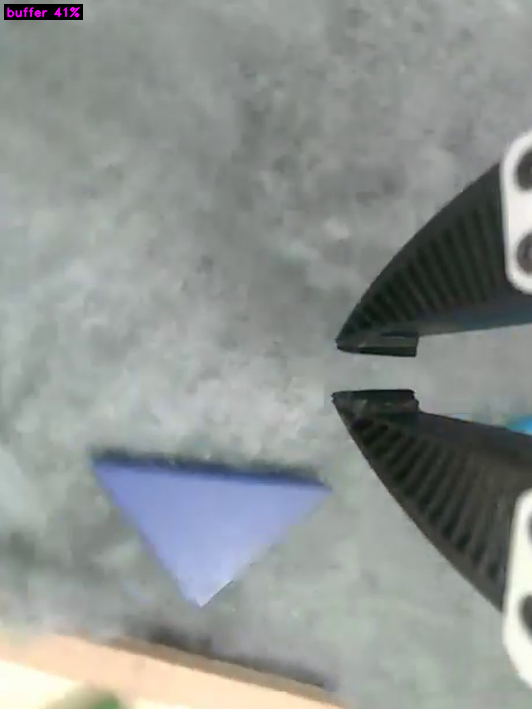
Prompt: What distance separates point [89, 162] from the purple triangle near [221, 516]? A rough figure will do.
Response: 4 inches

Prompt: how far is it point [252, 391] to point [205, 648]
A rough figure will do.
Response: 3 inches

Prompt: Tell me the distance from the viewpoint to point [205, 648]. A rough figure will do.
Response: 5 inches

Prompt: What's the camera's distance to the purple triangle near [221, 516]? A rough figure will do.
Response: 5 inches

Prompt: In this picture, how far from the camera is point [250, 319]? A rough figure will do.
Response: 6 inches

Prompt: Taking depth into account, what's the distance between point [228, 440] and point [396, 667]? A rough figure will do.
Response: 3 inches

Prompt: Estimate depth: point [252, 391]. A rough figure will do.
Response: 6 inches

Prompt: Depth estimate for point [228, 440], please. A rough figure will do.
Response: 6 inches

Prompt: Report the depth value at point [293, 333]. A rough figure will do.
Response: 6 inches

